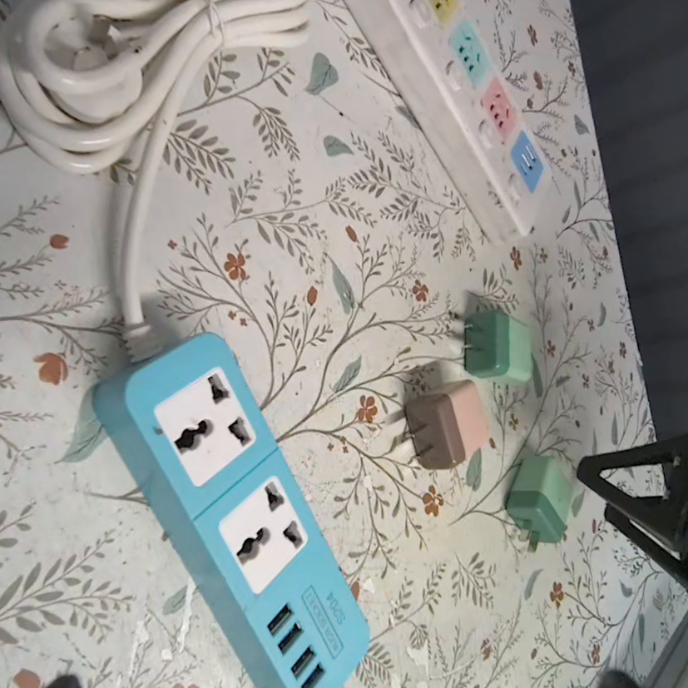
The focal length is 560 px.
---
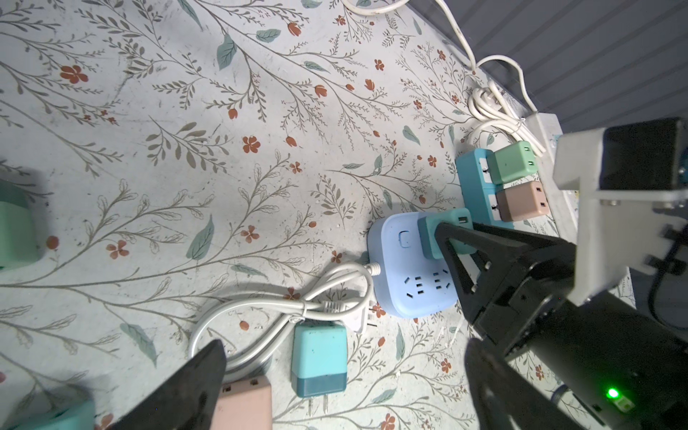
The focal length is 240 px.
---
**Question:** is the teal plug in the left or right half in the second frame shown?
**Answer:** Right

